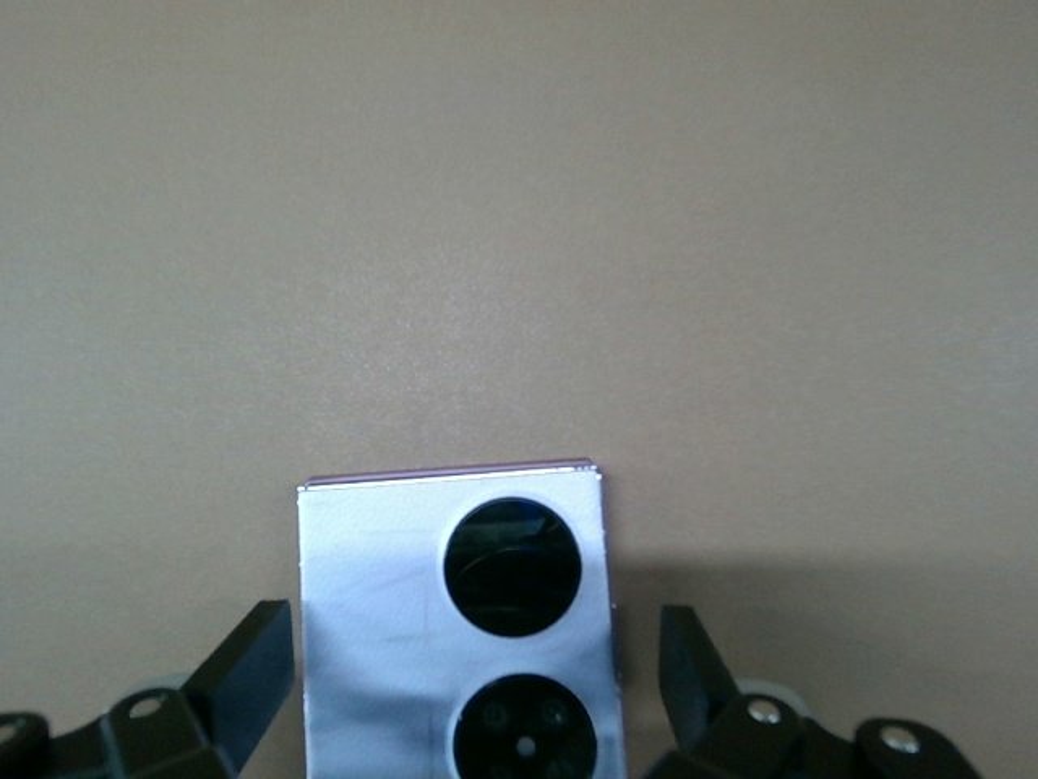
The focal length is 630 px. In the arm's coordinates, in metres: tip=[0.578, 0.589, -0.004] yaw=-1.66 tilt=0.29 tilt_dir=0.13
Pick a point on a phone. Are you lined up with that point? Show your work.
Phone: pixel (459, 661)
Spot straight below the gripper: (481, 620)
Gap right in the picture ≈ -0.003 m
Gap up in the picture ≈ -0.005 m
Picture right, in the arm's axes = (cos(yaw), sin(yaw)) = (cos(-1.66), sin(-1.66)) = (-0.089, -0.996)
Picture up, in the arm's axes = (-sin(yaw), cos(yaw)) = (0.996, -0.089)
Move = gap right × picture right + gap up × picture up = -0.003 × (-0.089, -0.996) + (-0.005) × (0.996, -0.089) = (-0.005, 0.003) m
New position = tip + move = (0.578, 0.589) + (-0.005, 0.003) = (0.573, 0.592) m
Distance to move = √((-0.005)² + 0.003²) = 0.006 m
Lined up (within 0.02 m)? 0.006 < 0.02, so yes
